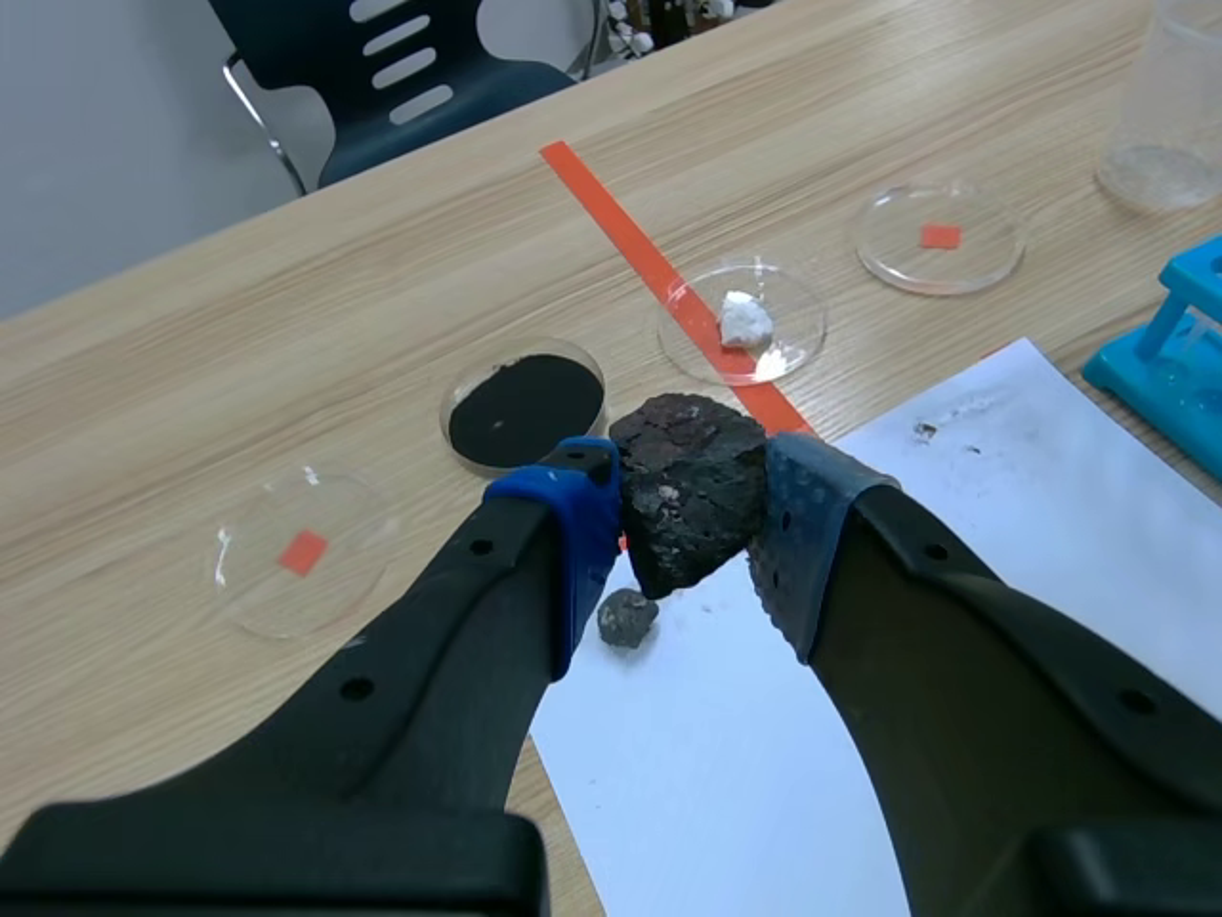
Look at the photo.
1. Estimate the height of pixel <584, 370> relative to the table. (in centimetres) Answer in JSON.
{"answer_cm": 0.0}
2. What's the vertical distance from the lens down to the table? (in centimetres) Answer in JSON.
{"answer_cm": 29.7}
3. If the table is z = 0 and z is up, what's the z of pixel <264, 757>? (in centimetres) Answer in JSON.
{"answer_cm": 23.3}
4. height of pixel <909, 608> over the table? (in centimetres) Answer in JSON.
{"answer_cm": 20.6}
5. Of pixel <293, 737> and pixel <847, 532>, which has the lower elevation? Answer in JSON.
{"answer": "pixel <847, 532>"}
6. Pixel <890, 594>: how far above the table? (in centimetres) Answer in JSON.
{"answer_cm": 20.3}
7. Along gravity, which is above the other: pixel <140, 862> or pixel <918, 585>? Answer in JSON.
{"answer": "pixel <140, 862>"}
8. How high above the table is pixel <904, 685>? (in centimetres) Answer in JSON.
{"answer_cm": 19.8}
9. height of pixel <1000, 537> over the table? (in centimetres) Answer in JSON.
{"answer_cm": 0.0}
